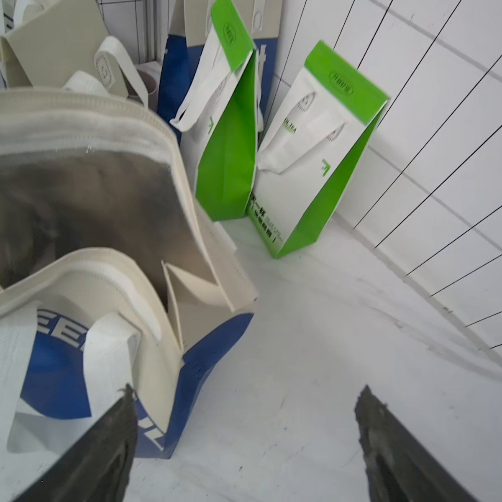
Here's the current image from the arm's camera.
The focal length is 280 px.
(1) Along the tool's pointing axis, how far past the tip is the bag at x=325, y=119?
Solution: Approximately 11.8in
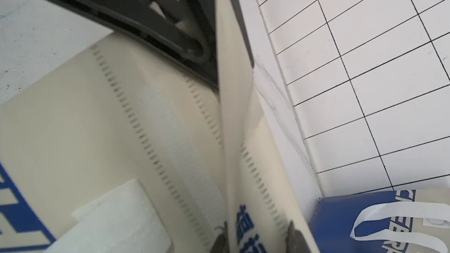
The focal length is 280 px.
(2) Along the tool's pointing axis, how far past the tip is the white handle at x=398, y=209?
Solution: Approximately 9.2in
